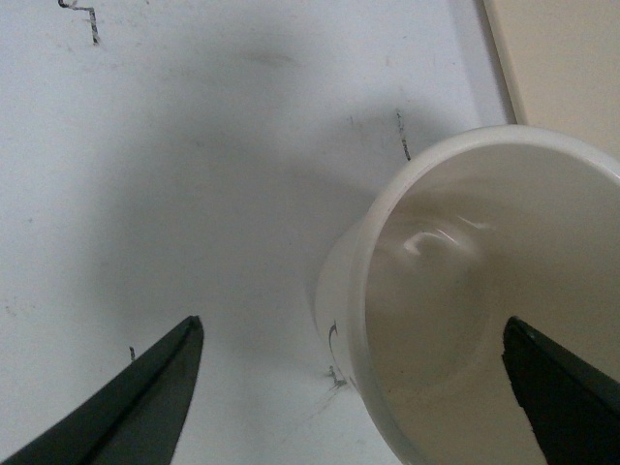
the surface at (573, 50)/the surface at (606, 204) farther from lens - the surface at (573, 50)
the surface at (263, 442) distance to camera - 15.5 cm
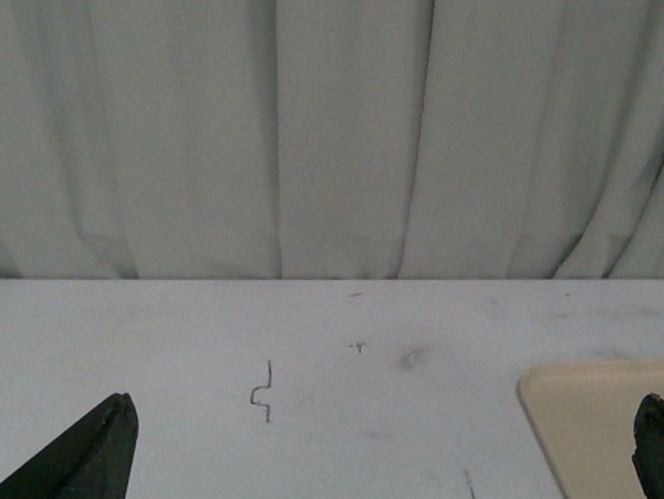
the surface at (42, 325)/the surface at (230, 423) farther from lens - the surface at (42, 325)
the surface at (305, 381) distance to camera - 49.2 cm
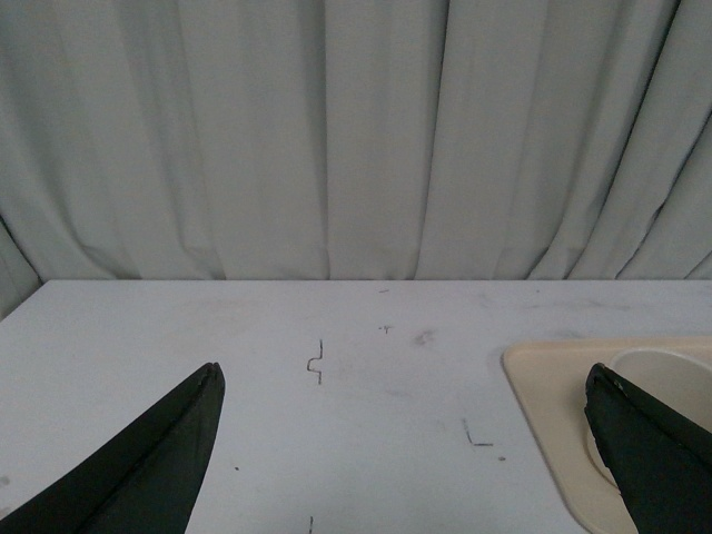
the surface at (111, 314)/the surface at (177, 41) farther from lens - the surface at (111, 314)
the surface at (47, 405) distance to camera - 43.1 cm
